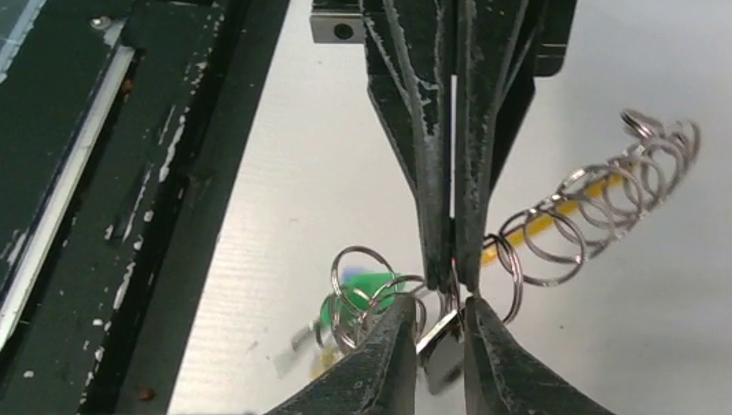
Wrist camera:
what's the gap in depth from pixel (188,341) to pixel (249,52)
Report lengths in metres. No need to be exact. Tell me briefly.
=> Roughly 0.09 m farther from the camera.
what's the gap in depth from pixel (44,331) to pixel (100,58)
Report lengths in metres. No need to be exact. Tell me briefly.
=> Roughly 0.09 m farther from the camera.
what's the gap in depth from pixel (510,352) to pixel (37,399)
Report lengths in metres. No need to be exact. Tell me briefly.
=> Roughly 0.21 m farther from the camera.
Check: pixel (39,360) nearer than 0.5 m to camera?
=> Yes.
